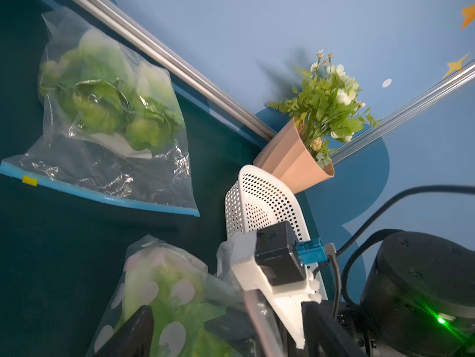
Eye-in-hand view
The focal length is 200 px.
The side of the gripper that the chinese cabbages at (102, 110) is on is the left.
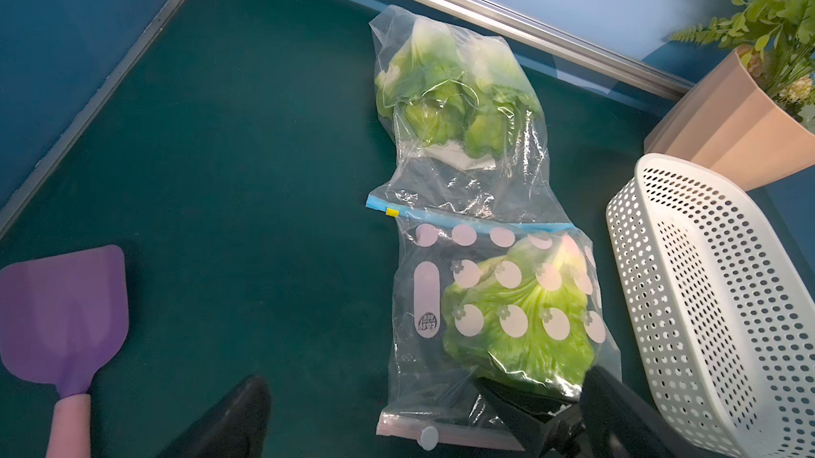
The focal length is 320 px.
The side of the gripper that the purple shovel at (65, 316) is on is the left.
